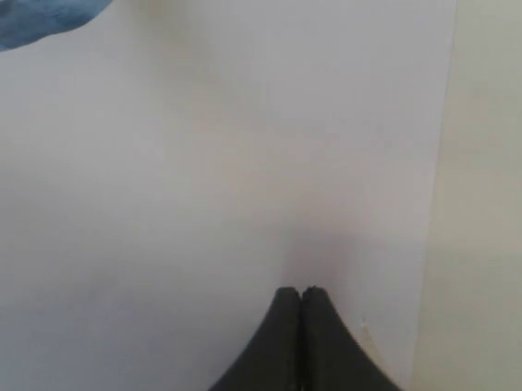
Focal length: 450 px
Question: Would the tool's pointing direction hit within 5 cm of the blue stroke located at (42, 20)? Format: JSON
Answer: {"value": false}

